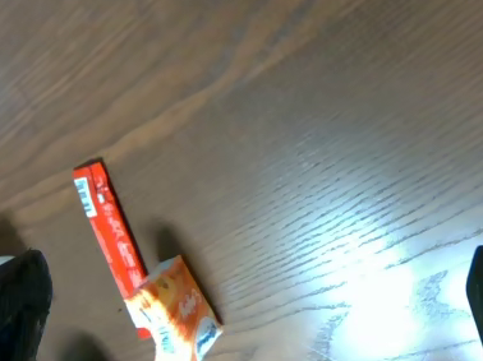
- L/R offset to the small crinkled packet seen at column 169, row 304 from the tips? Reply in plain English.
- About 6.0 cm left, I think.
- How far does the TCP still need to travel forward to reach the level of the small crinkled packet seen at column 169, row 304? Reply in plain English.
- About 14.8 cm, forward only.
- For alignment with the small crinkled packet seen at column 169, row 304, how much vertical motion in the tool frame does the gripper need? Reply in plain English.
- Nudge it 16.4 cm down.
